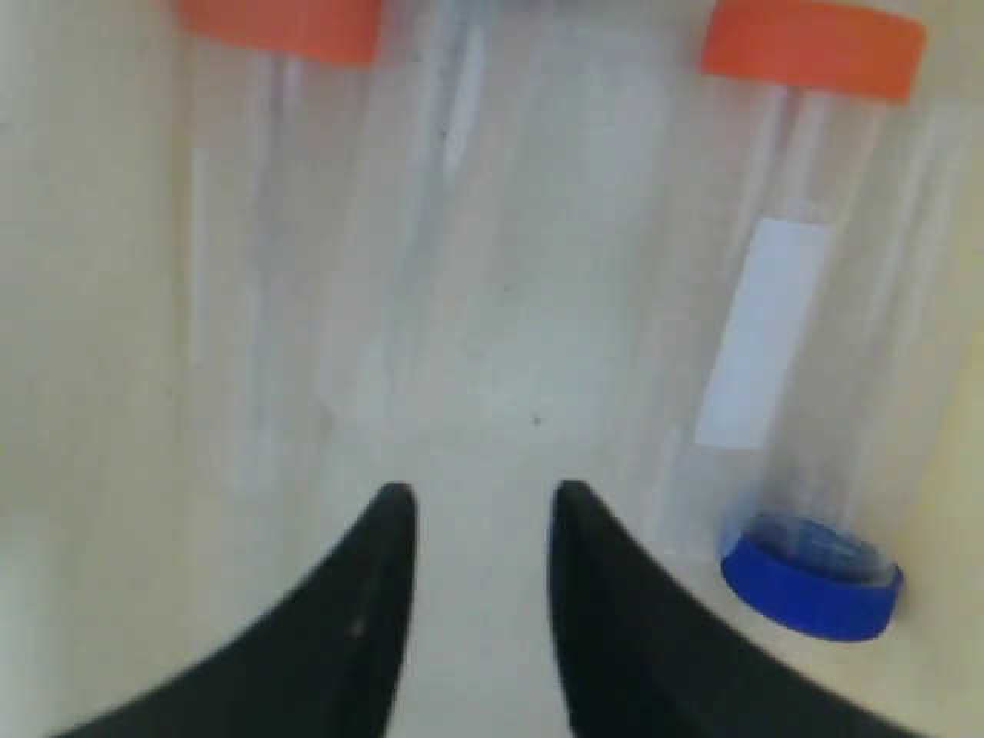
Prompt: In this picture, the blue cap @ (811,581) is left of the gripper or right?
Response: right

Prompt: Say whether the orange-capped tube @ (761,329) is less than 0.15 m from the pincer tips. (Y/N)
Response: Y

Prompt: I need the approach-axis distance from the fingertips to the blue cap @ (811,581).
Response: 0.026 m

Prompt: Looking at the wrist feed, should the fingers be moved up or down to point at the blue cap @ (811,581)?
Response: down

